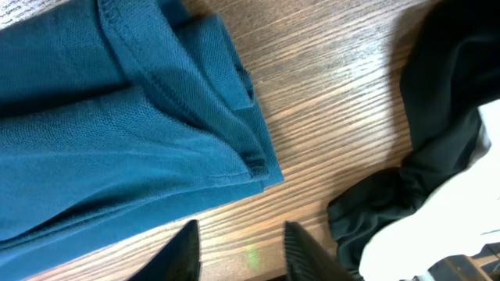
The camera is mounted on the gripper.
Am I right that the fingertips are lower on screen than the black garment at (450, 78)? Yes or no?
Yes.
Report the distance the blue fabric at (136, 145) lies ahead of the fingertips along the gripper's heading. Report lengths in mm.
30
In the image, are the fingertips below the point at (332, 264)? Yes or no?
No.
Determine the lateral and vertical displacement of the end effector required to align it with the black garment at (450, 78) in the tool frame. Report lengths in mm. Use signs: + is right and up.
110, 45
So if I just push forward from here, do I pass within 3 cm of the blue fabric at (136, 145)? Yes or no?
No.
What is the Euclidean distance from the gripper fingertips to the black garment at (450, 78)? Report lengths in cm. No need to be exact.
14
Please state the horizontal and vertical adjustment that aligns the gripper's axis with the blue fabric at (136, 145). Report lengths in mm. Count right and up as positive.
-50, 22
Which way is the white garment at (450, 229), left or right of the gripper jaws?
right
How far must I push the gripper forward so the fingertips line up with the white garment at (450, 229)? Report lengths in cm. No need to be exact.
11
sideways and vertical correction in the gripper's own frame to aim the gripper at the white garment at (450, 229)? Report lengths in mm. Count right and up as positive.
191, -104
